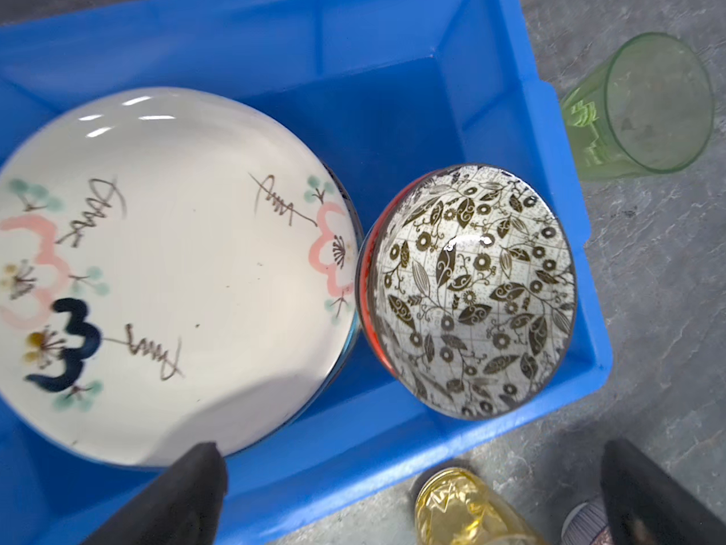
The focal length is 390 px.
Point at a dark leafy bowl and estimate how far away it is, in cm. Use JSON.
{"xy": [472, 289], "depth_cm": 24.4}
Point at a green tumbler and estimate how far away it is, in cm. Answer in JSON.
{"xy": [645, 105], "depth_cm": 24.2}
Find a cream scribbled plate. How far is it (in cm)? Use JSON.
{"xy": [156, 277], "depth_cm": 23.0}
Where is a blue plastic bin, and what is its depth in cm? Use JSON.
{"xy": [264, 45], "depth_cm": 22.0}
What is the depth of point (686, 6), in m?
0.361
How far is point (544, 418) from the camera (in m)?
0.325
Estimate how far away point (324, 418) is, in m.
0.269
